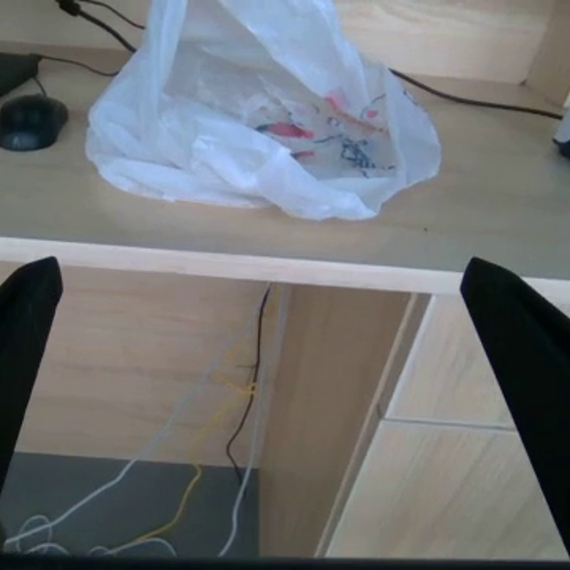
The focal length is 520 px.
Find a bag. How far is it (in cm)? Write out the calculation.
Pixel: (311, 144)
Endpoints: (91, 110), (423, 110)
Apparent span = 423 - 91 = 332 px
Physical span ≈ 30.0 cm
Distance from the camera = focal length * physical span / apparent span = 520 * 30.0 / 332 = 47.0 cm
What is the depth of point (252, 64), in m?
0.565
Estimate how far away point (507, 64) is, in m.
0.722
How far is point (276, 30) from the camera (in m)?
0.520
